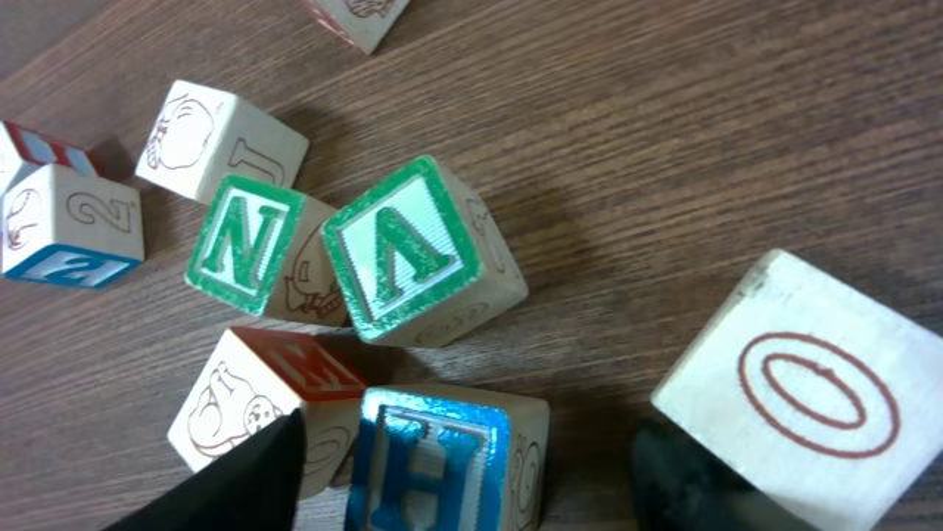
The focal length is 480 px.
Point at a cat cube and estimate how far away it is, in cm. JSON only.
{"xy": [217, 139], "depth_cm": 12.4}
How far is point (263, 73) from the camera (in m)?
0.17
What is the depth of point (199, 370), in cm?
15.1
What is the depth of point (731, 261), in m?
0.10
